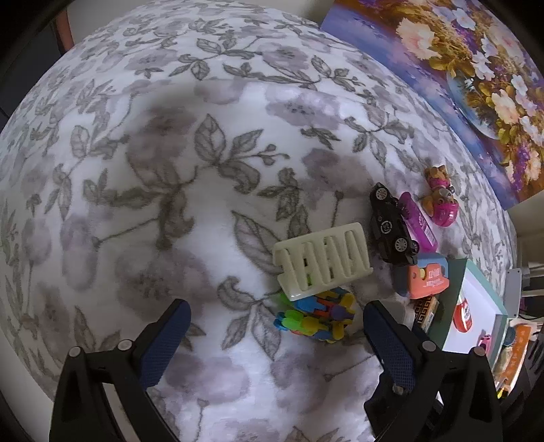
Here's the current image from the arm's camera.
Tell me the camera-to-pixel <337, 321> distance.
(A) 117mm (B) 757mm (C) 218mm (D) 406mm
A
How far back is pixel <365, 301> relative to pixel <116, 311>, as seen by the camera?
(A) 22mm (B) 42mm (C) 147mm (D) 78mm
B
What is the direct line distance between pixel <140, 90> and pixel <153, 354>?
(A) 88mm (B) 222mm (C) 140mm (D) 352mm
B
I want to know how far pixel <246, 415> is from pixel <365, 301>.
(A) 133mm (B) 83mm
A
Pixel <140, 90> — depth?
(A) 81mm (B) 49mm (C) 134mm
C
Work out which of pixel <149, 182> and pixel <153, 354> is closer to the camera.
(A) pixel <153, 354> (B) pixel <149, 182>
A
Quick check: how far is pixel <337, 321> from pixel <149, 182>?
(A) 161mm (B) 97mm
A
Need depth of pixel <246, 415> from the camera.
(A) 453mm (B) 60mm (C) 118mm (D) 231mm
C
